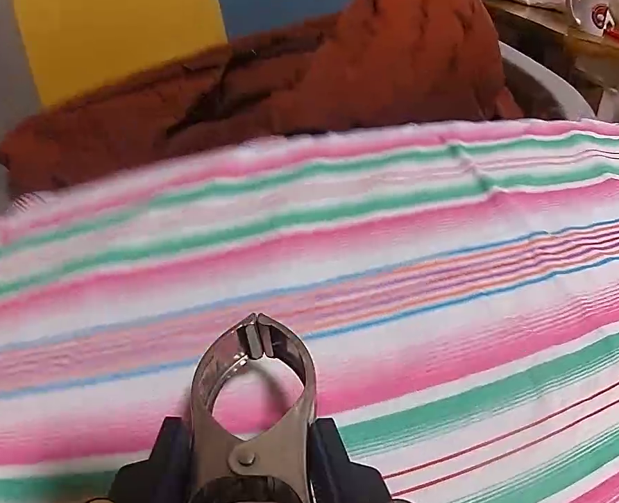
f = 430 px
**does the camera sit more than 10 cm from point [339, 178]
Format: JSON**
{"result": true}

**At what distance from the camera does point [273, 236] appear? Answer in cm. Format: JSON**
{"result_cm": 24.2}

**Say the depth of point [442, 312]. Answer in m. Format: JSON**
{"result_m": 0.198}

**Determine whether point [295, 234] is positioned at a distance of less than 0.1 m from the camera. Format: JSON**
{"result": false}

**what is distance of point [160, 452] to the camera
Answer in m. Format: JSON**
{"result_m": 0.092}

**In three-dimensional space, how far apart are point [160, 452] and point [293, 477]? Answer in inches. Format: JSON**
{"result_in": 1.3}

